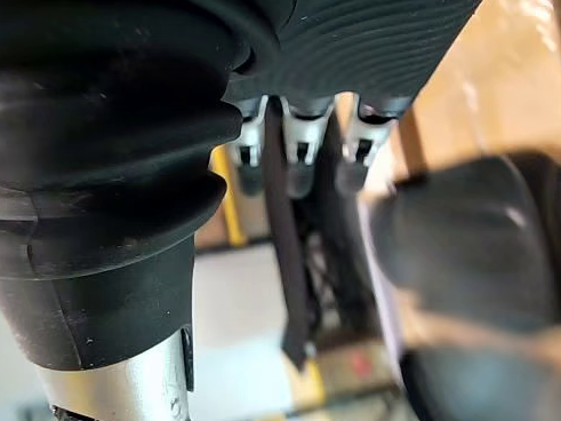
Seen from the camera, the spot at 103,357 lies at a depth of 70 mm.
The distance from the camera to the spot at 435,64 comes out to 92 mm.
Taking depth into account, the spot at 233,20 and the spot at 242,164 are 103 mm apart.
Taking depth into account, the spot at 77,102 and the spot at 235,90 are 50 mm apart.
